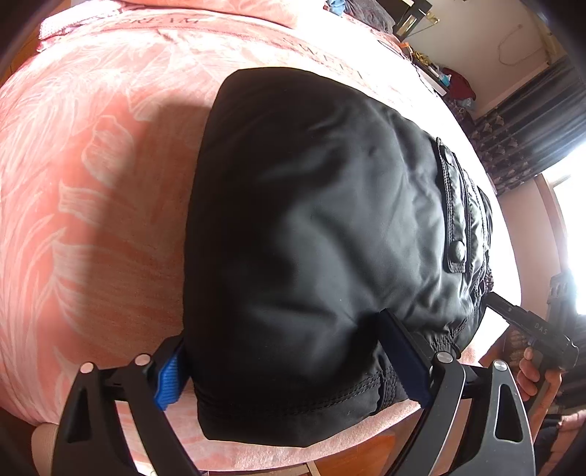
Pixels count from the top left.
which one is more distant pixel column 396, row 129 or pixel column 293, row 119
Pixel column 396, row 129
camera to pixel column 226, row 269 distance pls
Approx. 3 inches
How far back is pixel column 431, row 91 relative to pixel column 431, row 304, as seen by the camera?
Approx. 22 inches
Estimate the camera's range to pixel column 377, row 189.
Approx. 4 inches
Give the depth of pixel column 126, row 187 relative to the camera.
Approx. 5 inches
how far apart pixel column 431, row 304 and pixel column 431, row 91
Approx. 43 inches
